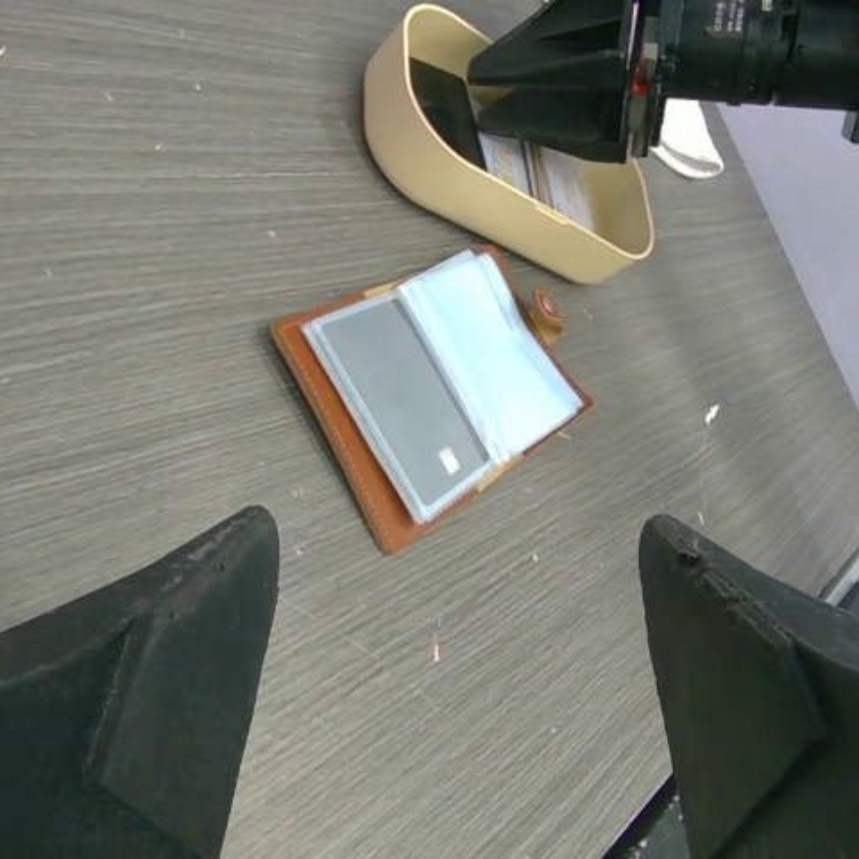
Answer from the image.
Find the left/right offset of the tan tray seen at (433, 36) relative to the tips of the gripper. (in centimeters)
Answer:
1.6 left
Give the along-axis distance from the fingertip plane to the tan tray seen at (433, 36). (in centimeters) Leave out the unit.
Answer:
33.6
